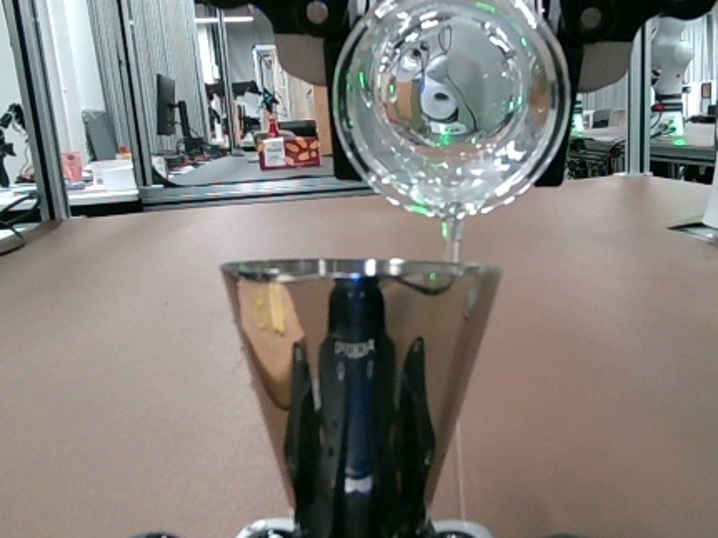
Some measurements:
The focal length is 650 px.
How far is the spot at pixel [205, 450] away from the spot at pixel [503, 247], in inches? 18.9 inches
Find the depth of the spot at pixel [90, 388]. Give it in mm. 415 millimeters
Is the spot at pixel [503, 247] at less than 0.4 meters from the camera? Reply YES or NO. NO
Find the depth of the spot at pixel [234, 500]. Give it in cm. 27.7 centimeters
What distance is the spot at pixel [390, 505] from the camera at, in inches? 4.1 inches
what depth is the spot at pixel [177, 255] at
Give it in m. 0.831 meters
